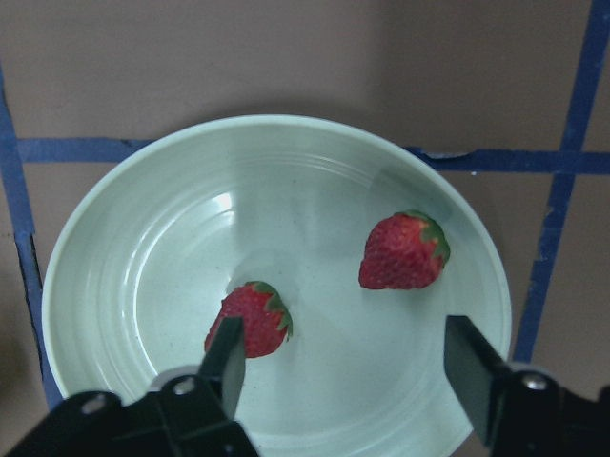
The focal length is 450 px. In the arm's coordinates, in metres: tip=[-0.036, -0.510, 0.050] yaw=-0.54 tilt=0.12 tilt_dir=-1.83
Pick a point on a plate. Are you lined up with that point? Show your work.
Plate: at (225, 204)
Where the gripper would land: (336, 281)
Offset right in the picture: about -0.046 m
Offset up in the picture: about 0.038 m
Picture right, in the arm's axes = (cos(yaw), sin(yaw)) = (cos(-0.54), sin(-0.54)) = (0.858, -0.514)
Picture up, in the arm's axes = (-sin(yaw), cos(yaw)) = (0.514, 0.858)
Move = offset right * picture right + offset up * picture up = -0.046 * (0.858, -0.514) + 0.038 * (0.514, 0.858) = (-0.020, 0.056) m
New position = tip + move = (-0.036, -0.510) + (-0.020, 0.056) = (-0.056, -0.454) m
Length of the move = sqrt((-0.020)^2 + 0.056^2) = 0.059 m
Lined up (within 0.02 m)? 0.059 >= 0.02, so no
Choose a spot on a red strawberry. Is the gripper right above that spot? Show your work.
Red strawberry: at (407, 251)
Where the gripper would land: (336, 281)
Offset right in the picture: about 0.026 m
Offset up in the picture: about 0.023 m
Picture right, in the arm's axes = (cos(yaw), sin(yaw)) = (cos(-0.54), sin(-0.54)) = (0.858, -0.514)
Picture up, in the arm's axes = (-sin(yaw), cos(yaw)) = (0.514, 0.858)
Move = offset right * picture right + offset up * picture up = 0.026 * (0.858, -0.514) + 0.023 * (0.514, 0.858) = (0.034, 0.006) m
New position = tip + move = (-0.036, -0.510) + (0.034, 0.006) = (-0.002, -0.504) m
Length of the move = sqrt(0.034^2 + 0.006^2) = 0.035 m
Lined up (within 0.02 m)? 0.035 >= 0.02, so no
